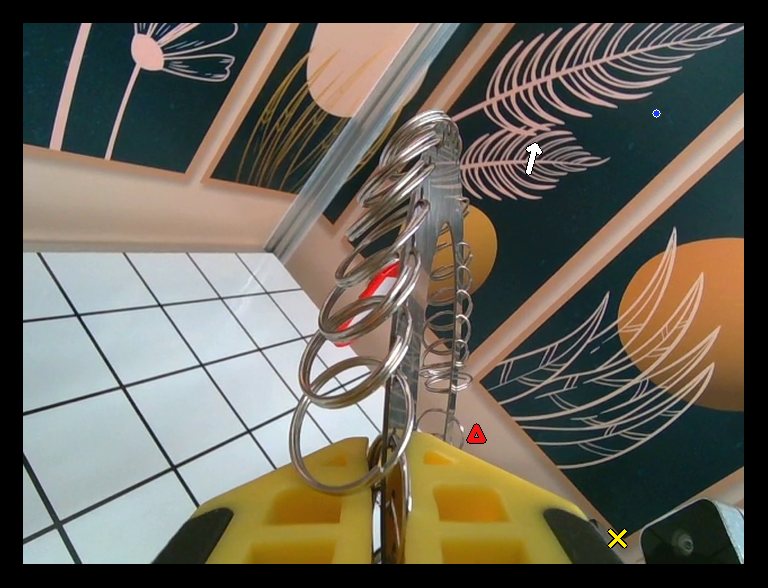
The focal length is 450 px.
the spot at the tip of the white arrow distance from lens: 67.5cm
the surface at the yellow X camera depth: 66.3cm
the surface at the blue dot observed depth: 59.8cm
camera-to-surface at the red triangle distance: 75.1cm
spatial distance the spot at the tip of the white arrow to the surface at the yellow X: 60.6cm
